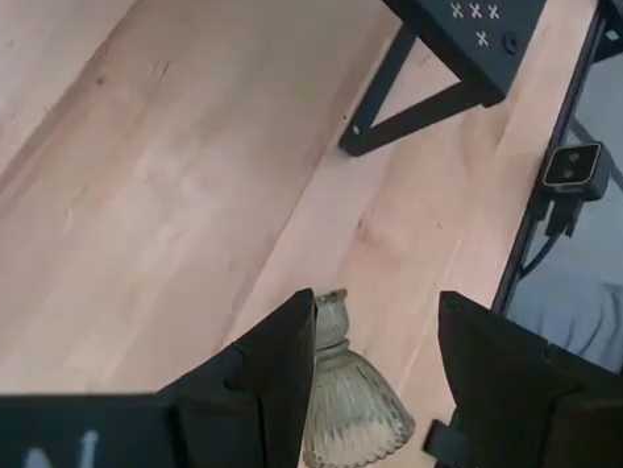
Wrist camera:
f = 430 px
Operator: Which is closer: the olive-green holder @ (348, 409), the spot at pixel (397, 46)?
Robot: The olive-green holder @ (348, 409).
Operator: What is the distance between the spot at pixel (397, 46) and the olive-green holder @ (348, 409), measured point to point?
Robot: Around 10.2 inches.
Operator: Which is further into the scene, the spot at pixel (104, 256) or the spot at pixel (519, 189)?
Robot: The spot at pixel (519, 189).
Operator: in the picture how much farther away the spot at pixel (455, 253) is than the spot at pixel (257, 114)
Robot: Around 2.7 inches.
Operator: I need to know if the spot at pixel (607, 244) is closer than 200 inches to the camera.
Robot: Yes.
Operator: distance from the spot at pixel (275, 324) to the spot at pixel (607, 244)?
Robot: Around 85.3 inches.
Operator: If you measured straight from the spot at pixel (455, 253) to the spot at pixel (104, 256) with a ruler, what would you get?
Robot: Around 9.9 inches.
